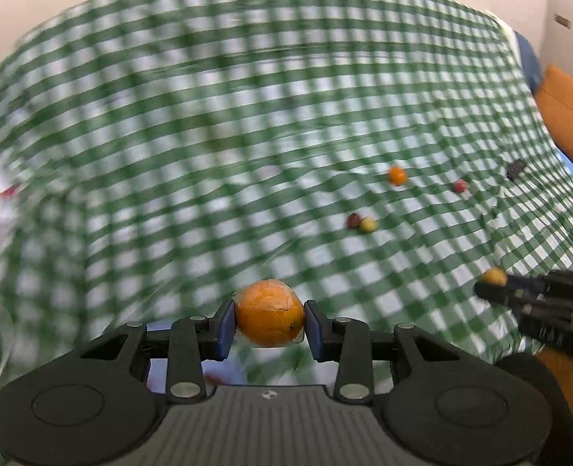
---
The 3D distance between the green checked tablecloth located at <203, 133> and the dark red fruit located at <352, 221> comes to 333 millimetres.
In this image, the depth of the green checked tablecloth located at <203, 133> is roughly 535 millimetres.
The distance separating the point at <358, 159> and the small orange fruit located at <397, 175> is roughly 101 millimetres.
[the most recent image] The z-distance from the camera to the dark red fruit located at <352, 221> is 489 millimetres.
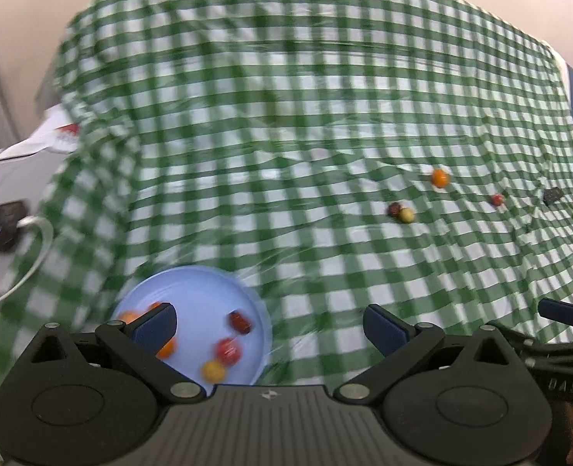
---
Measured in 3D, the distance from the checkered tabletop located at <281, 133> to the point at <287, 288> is 358 millimetres.
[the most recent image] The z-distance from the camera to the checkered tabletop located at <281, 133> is 597 millimetres.
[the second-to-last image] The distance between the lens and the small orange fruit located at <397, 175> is 559 millimetres.
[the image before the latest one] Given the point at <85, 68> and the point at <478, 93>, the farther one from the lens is the point at <478, 93>.
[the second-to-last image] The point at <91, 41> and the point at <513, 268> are 905 millimetres apart.
